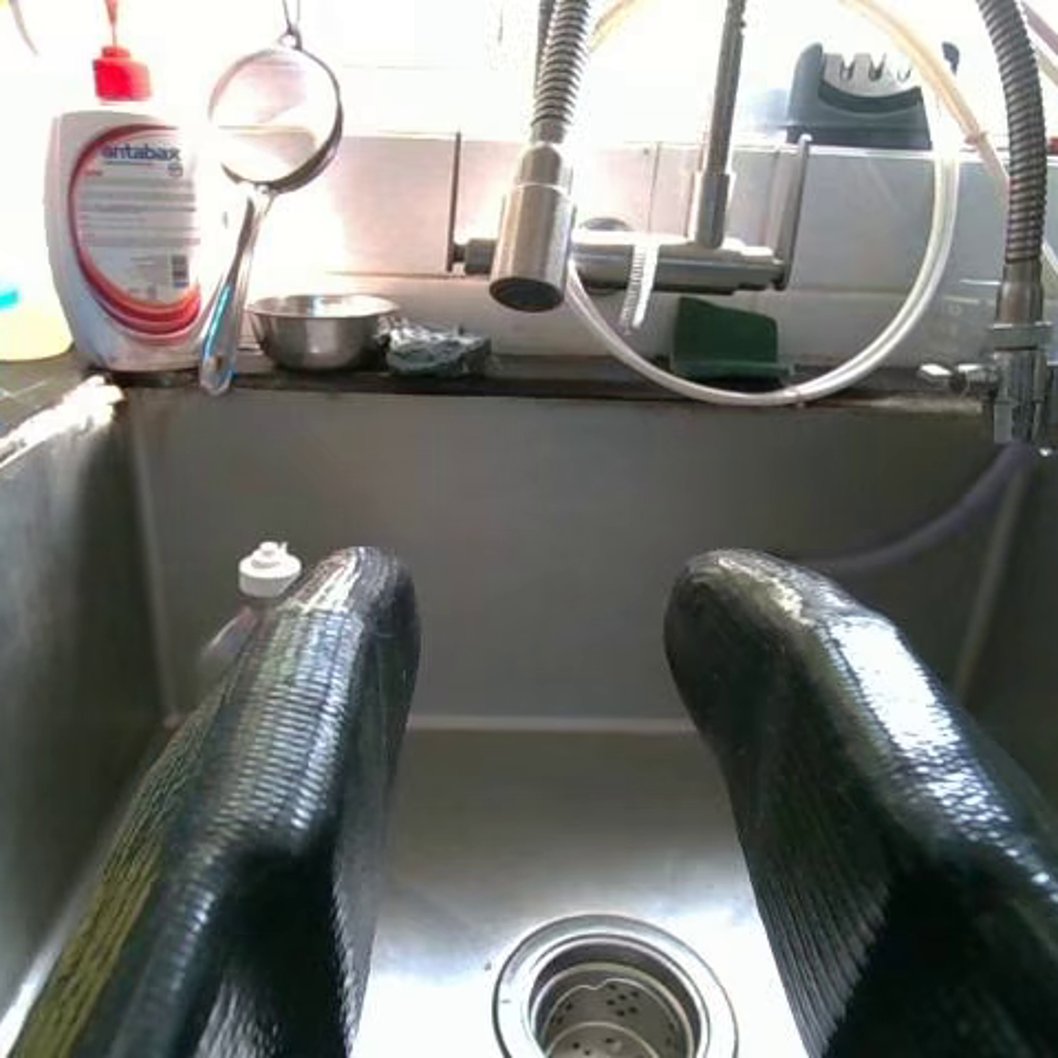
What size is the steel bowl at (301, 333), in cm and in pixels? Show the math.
Real span ≈ 7.4 cm
Edges: (255, 335), (389, 330)
Apparent span = √((389 - 255)² + (335 - 330)²) = 134 px
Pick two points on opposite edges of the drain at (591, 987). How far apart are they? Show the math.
Real span ≈ 10.5 cm
Edges: (497, 987), (721, 987)
Apparent span = 721 - 497 = 224 px
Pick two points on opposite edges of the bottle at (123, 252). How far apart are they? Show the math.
Real span ≈ 15.5 cm
Edges: (110, 369), (146, 69)
Apparent span = √((146 - 110)² + (369 - 69)²) = 302 px
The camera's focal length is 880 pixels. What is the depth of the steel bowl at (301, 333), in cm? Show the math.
Distance from the camera = focal length × real span / apparent span = 880 × 7.4 / 134 = 48.6 cm
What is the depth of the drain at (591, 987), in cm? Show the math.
Distance from the camera = focal length × real span / apparent span = 880 × 10.5 / 224 = 41.2 cm
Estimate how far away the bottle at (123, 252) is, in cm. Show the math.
Distance from the camera = focal length × real span / apparent span = 880 × 15.5 / 302 = 45.2 cm
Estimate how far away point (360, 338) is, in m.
0.487
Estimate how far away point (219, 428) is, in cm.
49.6
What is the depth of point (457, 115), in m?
0.502
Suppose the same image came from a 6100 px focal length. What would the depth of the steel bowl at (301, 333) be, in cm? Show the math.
Distance from the camera = focal length × real span / apparent span = 6100 × 7.4 / 134 = 336.9 cm
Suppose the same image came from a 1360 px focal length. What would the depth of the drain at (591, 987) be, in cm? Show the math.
Distance from the camera = focal length × real span / apparent span = 1360 × 10.5 / 224 = 63.8 cm
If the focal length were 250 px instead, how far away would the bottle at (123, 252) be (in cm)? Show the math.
Distance from the camera = focal length × real span / apparent span = 250 × 15.5 / 302 = 12.8 cm
